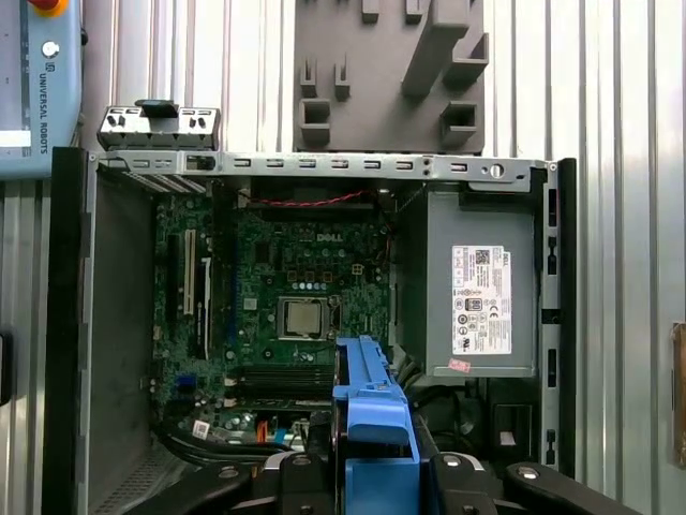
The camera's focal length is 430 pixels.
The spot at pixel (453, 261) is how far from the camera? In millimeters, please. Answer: about 303 mm
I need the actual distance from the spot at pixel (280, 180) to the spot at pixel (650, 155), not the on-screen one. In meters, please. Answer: about 0.433 m
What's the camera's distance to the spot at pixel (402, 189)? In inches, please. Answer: about 13.9 in
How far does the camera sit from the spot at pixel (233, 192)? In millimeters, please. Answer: about 417 mm
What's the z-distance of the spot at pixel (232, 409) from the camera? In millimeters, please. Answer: about 422 mm
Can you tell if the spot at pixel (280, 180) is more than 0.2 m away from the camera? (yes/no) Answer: yes
